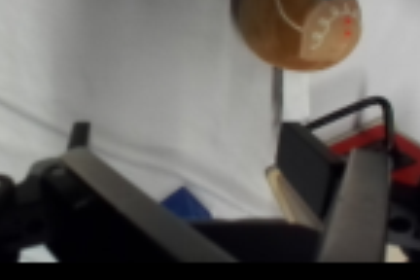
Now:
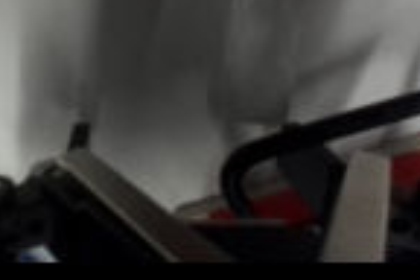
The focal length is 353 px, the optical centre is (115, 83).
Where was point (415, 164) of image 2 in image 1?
[365, 131]
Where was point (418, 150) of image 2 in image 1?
[367, 125]
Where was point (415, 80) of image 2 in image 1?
[356, 96]
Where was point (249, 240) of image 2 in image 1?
on the gripper
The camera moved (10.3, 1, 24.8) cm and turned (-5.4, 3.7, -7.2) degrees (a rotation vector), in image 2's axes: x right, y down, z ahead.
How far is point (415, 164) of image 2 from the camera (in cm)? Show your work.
Match in image 1: (365, 131)
Lens distortion: small
Without the rotation = (365, 131) rotated by (5.4, -3.7, 7.2) degrees = (324, 124)
Shift in x = 324 - 415 = -91 px
Pixels from centre = 324 - 115 = 209 px
Depth = (focal length * move right - pixels from centre * move ahead) / shift = (353 * 10.3 - 209 * 24.8) / (-91) = (3635.9 - 5183.2) / (-91) = -1547.3 / (-91) = 17.0 cm
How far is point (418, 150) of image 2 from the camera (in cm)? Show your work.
Match in image 1: (367, 125)
Lens distortion: small
Without the rotation = (367, 125) rotated by (5.4, -3.7, 7.2) degrees = (327, 119)
Shift in x = 327 - 418 = -91 px
Pixels from centre = 327 - 115 = 212 px
Depth = (focal length * move right - pixels from centre * move ahead) / shift = (353 * 10.3 - 212 * 24.8) / (-91) = (3635.9 - 5257.6) / (-91) = -1621.7 / (-91) = 17.8 cm
